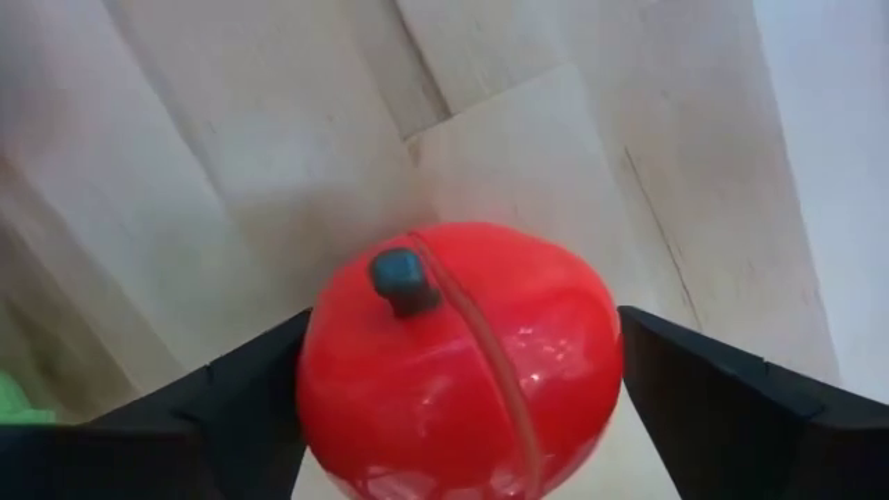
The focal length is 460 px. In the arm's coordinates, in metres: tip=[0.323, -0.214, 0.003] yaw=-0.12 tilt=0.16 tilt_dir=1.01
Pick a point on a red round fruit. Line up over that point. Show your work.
Red round fruit: pixel (459, 368)
Spot straight below the gripper: (487, 325)
Error right in the image ≈ -0.011 m
Error up in the image ≈ 0.010 m (measured in the arm's xy plane; from this camera angle, the point appears below the landing spot)
Image right, in the arm's axes = (cos(yaw), sin(yaw)) = (cos(-0.12), sin(-0.12)) = (0.993, -0.120)
Image up, in the arm's axes = (-sin(yaw), cos(yaw)) = (0.120, 0.993)
Move = error right · image right + error up · image up = -0.011 · (0.993, -0.120) + 0.010 · (0.120, 0.993) = (-0.010, 0.011) m
New position = tip + move = (0.323, -0.214) + (-0.010, 0.011) = (0.313, -0.203) m
Length of the move = √((-0.010)² + 0.011²) = 0.015 m
Lined up to begin with (within 0.02 m)? 0.015 < 0.02, so yes
